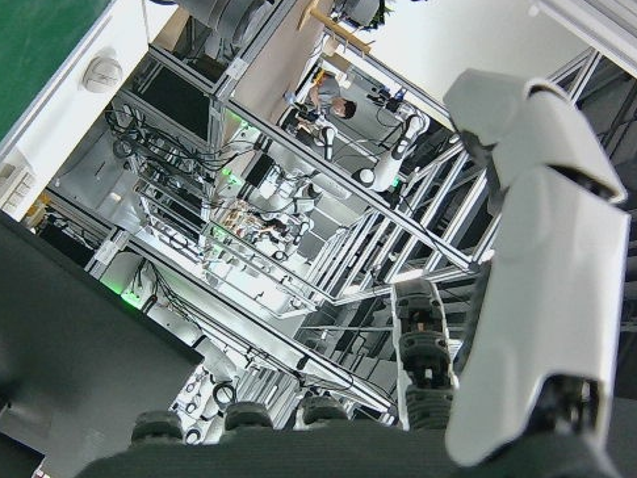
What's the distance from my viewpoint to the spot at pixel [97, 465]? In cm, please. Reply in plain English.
The distance between the lens and the spot at pixel [97, 465] is 8.8 centimeters.
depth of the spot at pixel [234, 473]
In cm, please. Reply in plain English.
As far as I can tell, the spot at pixel [234, 473] is 8.7 centimeters from the camera.
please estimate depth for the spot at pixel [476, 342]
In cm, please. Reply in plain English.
As far as I can tell, the spot at pixel [476, 342] is 8.3 centimeters from the camera.
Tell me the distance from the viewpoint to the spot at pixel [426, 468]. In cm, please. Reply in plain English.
The estimated depth of the spot at pixel [426, 468] from the camera is 9.0 centimeters.
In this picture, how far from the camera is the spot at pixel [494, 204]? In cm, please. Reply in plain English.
Relative to the camera, the spot at pixel [494, 204] sits at a depth of 9.5 centimeters.
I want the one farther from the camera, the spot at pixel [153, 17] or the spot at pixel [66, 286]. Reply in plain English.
Of the spot at pixel [153, 17] and the spot at pixel [66, 286], the more remote from the camera is the spot at pixel [153, 17].
